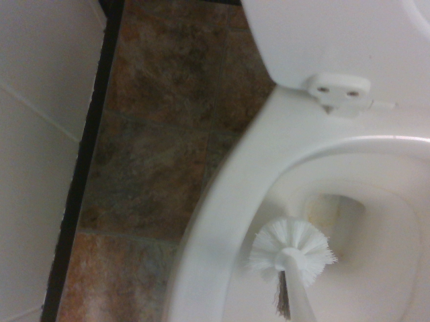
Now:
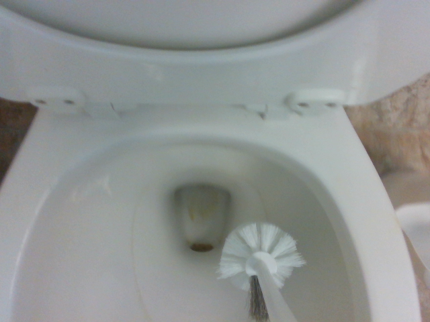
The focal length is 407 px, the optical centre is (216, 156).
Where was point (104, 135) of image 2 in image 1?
[340, 132]
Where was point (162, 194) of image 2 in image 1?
[300, 199]
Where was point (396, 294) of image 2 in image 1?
out of view
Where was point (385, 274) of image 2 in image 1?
out of view
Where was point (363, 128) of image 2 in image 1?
out of view
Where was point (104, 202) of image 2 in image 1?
[277, 200]
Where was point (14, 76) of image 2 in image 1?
[325, 59]
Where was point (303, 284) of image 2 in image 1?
out of view
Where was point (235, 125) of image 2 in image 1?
out of view
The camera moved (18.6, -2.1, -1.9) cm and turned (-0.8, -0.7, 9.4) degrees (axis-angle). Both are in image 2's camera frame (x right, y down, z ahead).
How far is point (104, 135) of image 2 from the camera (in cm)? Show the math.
Match in image 1: (340, 132)
Lens distortion: small
Without the rotation = (340, 132) rotated by (0.8, 0.7, -9.4) degrees = (340, 106)
Shift in x = 340 − 104 = 236 px
Pixels from centre = 340 − 216 = 124 px
Depth = (focal length × move right − pixels from centre × move ahead) ÷ shift = (407 × 18.6 − 124 × (-1.9)) ÷ 236 = (7570.2 − (-235.6)) ÷ 236 = 7805.8 ÷ 236 = 33.1 cm
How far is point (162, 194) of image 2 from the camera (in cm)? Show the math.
Match in image 1: (300, 199)
Lens distortion: small
Without the rotation = (300, 199) rotated by (0.8, 0.7, -9.4) degrees = (311, 179)
Shift in x = 311 − 162 = 149 px
Pixels from centre = 311 − 216 = 95 px
Depth = (focal length × move right − pixels from centre × move ahead) ÷ shift = (407 × 18.6 − 95 × (-1.9)) ÷ 149 = (7570.2 − (-180.5)) ÷ 149 = 7750.7 ÷ 149 = 52.0 cm
